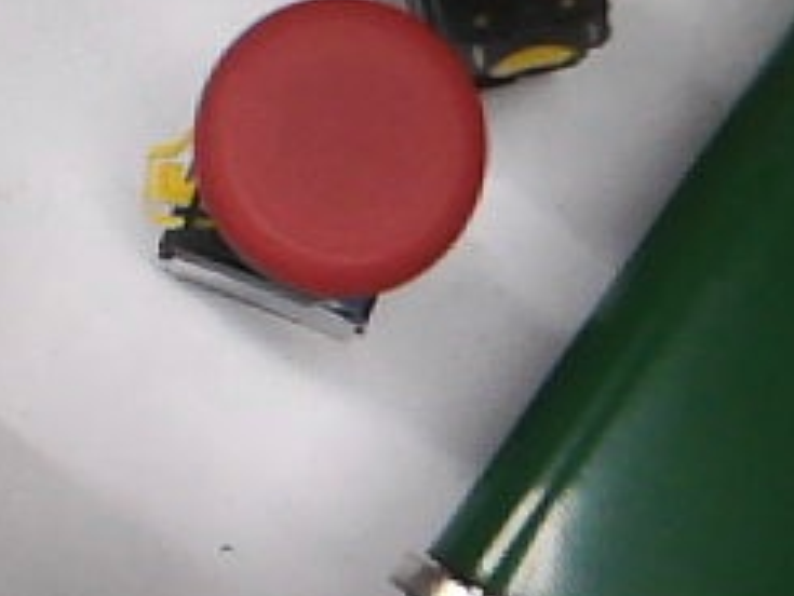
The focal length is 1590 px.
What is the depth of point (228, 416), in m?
0.277
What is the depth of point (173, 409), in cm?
27.7
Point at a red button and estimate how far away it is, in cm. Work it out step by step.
Position in the image: (338, 160)
Endpoints: (196, 147), (484, 147)
Apparent size = 484 − 196 = 288 px
Actual size ≈ 3.7 cm
Depth = focal length × actual size / apparent size = 1590 × 3.7 / 288 = 20.4 cm
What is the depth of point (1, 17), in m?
0.276
